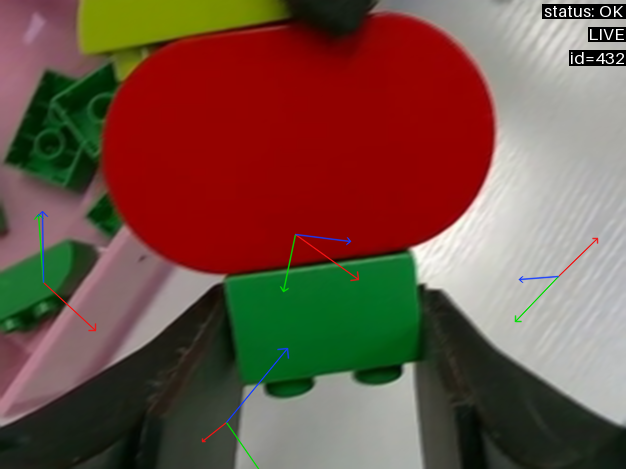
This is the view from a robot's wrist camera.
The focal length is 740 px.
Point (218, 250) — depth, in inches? 4.8 inches
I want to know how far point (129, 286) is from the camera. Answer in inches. 12.4 inches
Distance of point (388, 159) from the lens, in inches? 4.6 inches
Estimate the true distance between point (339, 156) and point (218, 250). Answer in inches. 1.0 inches
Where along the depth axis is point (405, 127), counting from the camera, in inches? 4.5 inches
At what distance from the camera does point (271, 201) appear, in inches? 4.7 inches
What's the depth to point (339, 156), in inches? 4.6 inches
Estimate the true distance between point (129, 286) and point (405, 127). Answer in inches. 8.8 inches
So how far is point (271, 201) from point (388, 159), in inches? 0.8 inches
